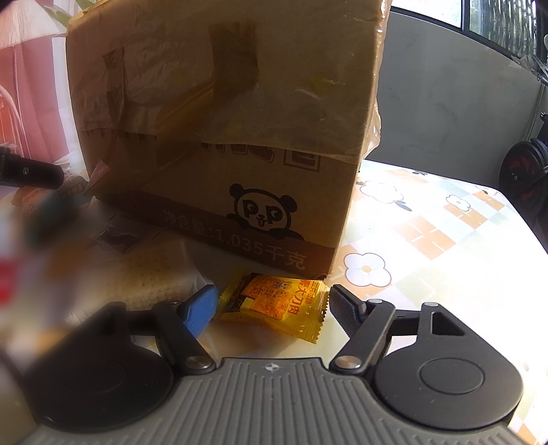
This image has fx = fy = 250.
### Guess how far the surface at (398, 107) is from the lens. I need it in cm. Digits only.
117.8

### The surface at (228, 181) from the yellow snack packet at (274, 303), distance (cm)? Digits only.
8.2

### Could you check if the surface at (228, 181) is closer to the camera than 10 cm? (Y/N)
N

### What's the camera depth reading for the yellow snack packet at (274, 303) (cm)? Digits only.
14.3

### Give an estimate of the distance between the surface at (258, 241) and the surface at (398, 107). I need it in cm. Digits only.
138.9

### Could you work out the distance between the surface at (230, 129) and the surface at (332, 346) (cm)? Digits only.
14.1

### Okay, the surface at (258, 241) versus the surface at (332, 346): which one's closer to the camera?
surface at (332, 346)

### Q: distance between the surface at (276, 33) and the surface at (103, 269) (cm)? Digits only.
19.1

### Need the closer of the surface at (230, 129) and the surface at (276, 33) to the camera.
surface at (276, 33)

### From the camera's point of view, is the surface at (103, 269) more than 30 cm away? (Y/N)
N

